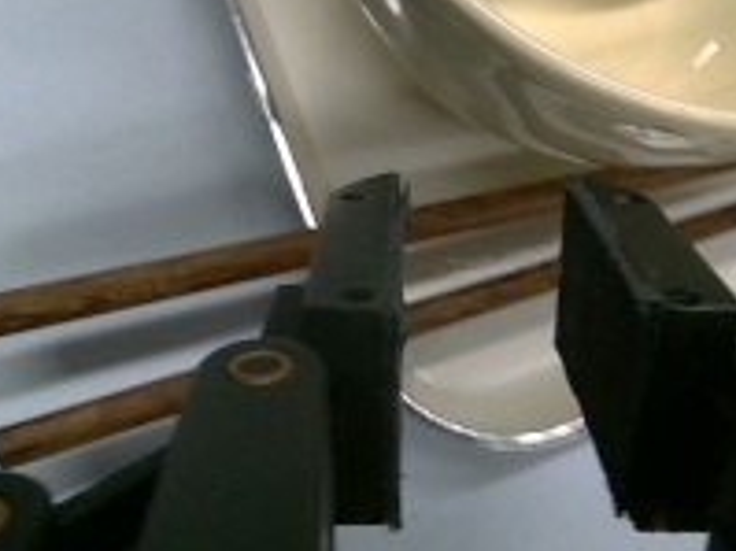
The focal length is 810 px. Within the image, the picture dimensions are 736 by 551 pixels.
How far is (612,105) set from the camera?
0.099 meters

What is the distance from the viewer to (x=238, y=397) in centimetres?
7.1

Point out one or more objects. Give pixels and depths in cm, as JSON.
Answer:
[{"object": "chopsticks", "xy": [134, 279], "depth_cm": 14.4}, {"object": "bowl", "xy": [730, 68], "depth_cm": 15.8}]

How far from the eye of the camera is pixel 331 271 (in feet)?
0.279

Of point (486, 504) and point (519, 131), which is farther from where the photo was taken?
point (486, 504)

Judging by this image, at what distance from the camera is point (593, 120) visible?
106 mm

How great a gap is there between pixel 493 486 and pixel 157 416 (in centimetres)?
6.3

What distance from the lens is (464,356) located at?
0.512 ft

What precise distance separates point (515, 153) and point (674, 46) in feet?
0.134

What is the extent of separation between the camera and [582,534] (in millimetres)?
155

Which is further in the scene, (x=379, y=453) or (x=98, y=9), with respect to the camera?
(x=98, y=9)

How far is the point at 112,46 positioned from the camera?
0.159 m

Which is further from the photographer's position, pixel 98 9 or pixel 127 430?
pixel 98 9

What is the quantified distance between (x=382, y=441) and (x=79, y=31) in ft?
0.384

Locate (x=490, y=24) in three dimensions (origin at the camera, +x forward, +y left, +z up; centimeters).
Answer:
(9.6, -1.5, 3.1)

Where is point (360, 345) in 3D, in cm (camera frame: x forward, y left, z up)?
(7.8, 0.1, -0.7)

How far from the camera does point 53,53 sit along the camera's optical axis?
0.157 meters
